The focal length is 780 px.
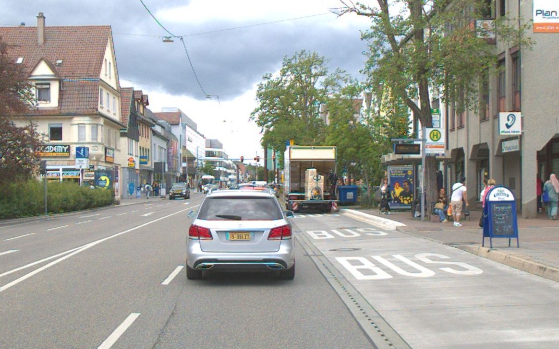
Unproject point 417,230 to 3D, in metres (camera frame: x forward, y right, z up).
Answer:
(24.06, 4.25, -1.65)

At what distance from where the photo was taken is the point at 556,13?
29.6 meters

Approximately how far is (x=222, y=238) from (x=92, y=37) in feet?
202

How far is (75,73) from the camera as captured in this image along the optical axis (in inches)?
2607

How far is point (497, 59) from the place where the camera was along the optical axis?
28662 millimetres

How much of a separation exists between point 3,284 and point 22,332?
4.24 meters

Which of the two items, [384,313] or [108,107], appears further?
[108,107]

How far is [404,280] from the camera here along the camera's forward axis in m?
12.6

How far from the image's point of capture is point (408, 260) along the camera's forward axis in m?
15.6

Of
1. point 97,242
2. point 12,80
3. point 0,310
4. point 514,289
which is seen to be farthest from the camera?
point 12,80

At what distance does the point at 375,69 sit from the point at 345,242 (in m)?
12.1

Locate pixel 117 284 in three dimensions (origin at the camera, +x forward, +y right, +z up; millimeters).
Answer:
(12194, -2578, -1659)

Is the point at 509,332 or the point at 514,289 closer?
the point at 509,332

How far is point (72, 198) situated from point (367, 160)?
1760 cm

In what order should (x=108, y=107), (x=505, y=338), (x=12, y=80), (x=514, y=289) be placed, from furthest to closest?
(x=108, y=107)
(x=12, y=80)
(x=514, y=289)
(x=505, y=338)

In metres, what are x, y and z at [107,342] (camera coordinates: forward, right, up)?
(7.54, -1.70, -1.58)

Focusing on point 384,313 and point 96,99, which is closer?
point 384,313

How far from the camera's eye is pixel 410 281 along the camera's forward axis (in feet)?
41.1

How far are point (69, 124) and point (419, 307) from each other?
192 feet

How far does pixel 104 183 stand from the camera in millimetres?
58727

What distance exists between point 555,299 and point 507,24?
2048cm

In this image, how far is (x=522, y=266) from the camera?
13.7 metres

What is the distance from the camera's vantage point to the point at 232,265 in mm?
11822
